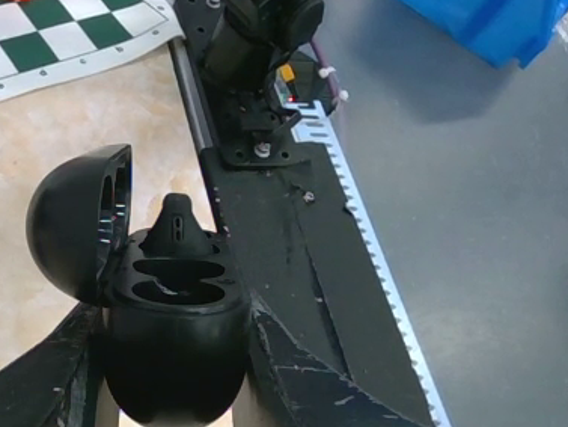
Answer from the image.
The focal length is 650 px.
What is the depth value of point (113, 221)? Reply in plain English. That's 12.8 centimetres.
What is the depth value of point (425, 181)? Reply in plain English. That's 60.2 centimetres.
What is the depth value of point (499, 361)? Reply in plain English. That's 52.2 centimetres.
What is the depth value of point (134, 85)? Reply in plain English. That's 52.9 centimetres.
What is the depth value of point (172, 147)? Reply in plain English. That's 50.9 centimetres.
